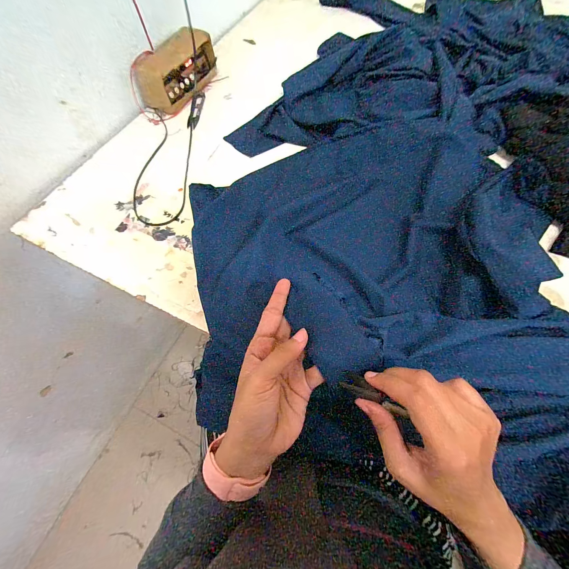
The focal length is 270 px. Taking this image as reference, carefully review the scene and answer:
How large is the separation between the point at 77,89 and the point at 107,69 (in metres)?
0.071

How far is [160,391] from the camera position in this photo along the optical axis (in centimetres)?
103.9

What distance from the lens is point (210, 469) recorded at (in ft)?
0.800

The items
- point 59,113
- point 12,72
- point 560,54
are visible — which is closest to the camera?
point 12,72

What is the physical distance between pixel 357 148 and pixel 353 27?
1.562 ft

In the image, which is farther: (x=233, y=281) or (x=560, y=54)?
(x=560, y=54)

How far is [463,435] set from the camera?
0.622 feet

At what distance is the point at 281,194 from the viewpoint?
478mm

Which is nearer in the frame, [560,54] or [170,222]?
[170,222]

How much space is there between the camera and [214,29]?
0.682m

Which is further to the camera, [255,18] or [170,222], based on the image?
[255,18]

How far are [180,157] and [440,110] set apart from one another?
0.488 metres

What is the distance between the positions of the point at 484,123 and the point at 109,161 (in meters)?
0.712

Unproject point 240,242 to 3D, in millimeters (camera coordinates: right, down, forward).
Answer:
(-72, -68, 434)

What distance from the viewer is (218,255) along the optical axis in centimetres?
41.3

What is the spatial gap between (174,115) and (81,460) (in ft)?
3.660

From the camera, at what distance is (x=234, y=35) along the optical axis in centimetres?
69.3

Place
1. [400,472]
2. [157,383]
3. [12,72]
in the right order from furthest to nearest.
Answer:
1. [157,383]
2. [12,72]
3. [400,472]

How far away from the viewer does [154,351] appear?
101.0 cm

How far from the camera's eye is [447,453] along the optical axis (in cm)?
18.3

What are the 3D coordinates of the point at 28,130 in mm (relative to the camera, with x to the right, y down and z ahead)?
(-424, -255, 440)

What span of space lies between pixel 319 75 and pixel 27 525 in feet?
4.881

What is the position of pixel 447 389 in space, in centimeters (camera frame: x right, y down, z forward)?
(13.5, 8.7, 21.9)
